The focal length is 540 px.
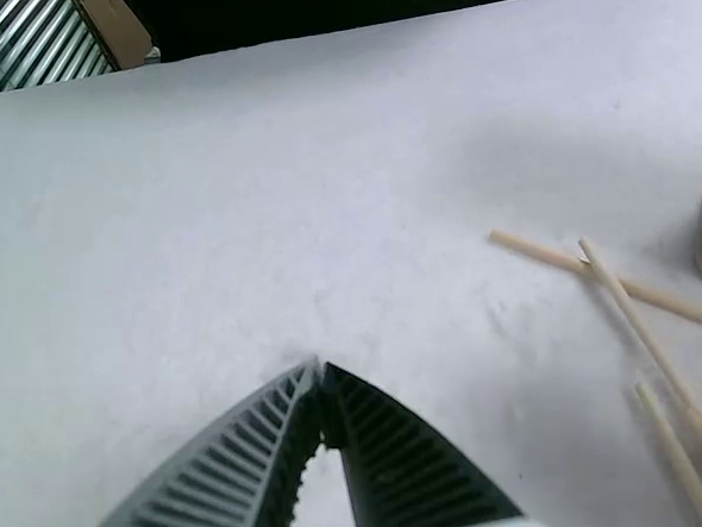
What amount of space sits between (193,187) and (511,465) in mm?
240

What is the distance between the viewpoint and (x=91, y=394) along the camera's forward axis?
0.797 feet

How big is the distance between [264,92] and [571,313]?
10.65 inches

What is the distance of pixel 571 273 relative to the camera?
23.7cm

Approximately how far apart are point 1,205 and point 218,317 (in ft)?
0.669

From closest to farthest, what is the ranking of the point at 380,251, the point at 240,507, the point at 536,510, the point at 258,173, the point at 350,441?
the point at 240,507
the point at 350,441
the point at 536,510
the point at 380,251
the point at 258,173

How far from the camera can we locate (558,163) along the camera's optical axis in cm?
28.4

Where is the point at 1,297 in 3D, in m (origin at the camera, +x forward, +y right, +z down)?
(0.296, -0.191, 0.019)

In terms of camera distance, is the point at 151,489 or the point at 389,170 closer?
the point at 151,489

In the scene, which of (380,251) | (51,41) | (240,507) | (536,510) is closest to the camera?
(240,507)

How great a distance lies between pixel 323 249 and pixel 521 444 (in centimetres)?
13.3

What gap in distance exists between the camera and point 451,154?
0.306 metres

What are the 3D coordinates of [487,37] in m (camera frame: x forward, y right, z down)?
(0.384, 0.096, -0.160)

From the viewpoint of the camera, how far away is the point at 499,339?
8.75 inches

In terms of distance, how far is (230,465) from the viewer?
3.70 inches

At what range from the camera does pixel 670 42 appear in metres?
0.338

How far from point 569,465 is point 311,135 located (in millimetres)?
243

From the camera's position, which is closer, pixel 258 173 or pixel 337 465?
pixel 337 465

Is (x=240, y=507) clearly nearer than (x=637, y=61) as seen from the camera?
Yes

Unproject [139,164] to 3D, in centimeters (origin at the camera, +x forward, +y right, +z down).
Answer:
(35.8, -14.0, -6.5)

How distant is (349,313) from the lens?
24.5 centimetres

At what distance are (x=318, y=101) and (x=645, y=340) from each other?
0.832 feet

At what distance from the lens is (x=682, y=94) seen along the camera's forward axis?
0.996ft
